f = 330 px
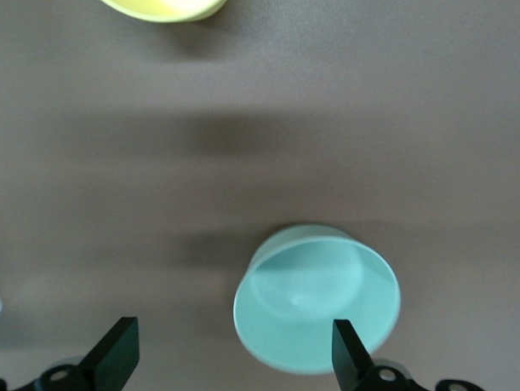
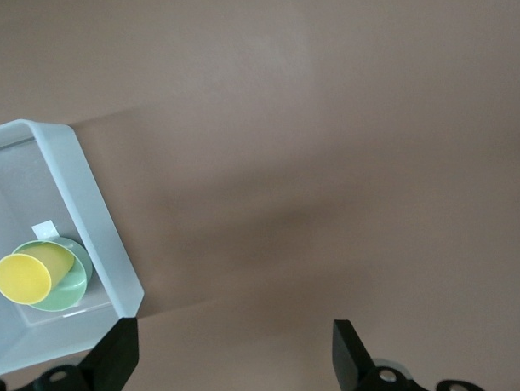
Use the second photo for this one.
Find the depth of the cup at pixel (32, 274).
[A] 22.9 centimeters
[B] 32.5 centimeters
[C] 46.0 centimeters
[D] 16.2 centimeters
[C] 46.0 centimeters
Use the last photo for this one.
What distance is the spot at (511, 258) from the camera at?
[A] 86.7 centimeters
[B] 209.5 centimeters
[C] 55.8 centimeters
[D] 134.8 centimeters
[C] 55.8 centimeters
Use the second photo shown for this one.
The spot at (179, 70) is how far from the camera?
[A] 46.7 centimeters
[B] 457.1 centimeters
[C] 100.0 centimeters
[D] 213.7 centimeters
[A] 46.7 centimeters
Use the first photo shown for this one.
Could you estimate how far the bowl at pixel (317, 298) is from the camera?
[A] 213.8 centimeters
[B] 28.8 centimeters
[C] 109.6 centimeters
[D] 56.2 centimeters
[B] 28.8 centimeters
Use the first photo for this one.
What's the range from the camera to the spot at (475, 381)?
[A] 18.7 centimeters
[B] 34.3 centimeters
[B] 34.3 centimeters
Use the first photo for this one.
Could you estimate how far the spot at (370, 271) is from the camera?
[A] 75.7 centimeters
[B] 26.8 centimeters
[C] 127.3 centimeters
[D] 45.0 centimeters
[B] 26.8 centimeters
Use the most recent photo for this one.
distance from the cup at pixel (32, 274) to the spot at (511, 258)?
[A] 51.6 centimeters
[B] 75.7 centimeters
[B] 75.7 centimeters
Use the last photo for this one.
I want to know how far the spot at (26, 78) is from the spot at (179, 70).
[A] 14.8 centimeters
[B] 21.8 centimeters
[B] 21.8 centimeters
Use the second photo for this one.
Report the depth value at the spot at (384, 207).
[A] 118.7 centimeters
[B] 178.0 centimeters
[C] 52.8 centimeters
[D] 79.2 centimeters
[C] 52.8 centimeters
